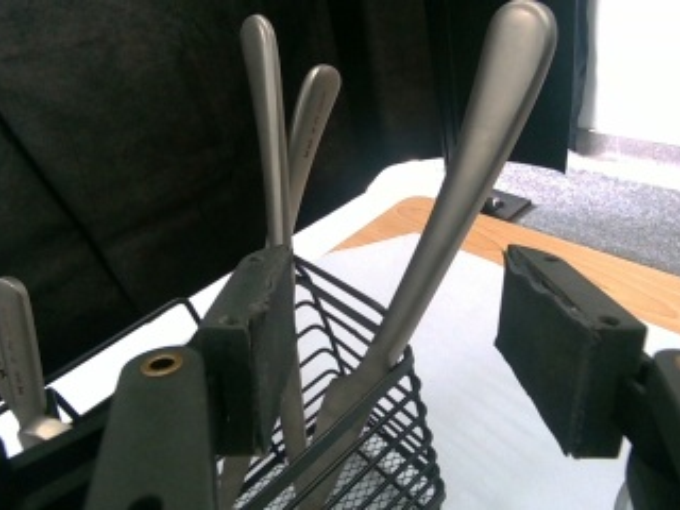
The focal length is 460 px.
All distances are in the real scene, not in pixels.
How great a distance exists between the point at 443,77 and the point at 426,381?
3.899ft

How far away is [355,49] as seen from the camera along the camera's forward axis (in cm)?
122.8

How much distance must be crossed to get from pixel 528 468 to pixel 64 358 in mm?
1082

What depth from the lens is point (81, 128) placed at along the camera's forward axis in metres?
0.916

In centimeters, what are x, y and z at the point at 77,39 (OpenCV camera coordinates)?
(-47.7, -39.4, 85.1)

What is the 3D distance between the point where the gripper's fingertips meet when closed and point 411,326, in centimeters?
4.0

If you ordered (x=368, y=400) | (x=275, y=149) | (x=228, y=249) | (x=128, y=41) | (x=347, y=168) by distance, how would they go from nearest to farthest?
(x=368, y=400) < (x=275, y=149) < (x=128, y=41) < (x=228, y=249) < (x=347, y=168)

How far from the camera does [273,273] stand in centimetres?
9.2

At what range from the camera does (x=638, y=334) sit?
68 millimetres

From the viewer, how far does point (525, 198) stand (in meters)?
1.546

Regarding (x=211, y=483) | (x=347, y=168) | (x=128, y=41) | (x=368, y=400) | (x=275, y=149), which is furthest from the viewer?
(x=347, y=168)

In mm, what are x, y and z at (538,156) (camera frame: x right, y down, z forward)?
(581, -289, 1320)

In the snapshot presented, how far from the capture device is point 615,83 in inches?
59.70

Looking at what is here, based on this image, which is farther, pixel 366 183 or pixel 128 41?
pixel 366 183

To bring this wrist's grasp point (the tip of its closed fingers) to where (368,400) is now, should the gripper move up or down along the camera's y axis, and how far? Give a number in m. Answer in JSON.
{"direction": "down", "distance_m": 0.040}

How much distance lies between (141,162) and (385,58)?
2.336ft

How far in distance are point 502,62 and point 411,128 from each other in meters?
1.363

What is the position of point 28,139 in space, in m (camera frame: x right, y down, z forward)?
(-0.582, -0.217, 0.880)

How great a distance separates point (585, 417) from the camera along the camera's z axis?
7.3 centimetres

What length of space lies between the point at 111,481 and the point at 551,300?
0.072m

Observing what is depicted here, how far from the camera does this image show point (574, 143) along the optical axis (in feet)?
5.615

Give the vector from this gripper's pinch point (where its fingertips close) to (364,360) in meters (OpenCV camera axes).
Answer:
(-0.004, 0.029, 0.049)

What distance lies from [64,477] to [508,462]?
0.783 feet

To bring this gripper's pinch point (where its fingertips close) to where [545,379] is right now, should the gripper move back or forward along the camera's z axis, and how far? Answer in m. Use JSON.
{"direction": "back", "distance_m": 0.028}

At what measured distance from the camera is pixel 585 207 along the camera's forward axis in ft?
4.722

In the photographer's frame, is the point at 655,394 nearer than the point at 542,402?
Yes
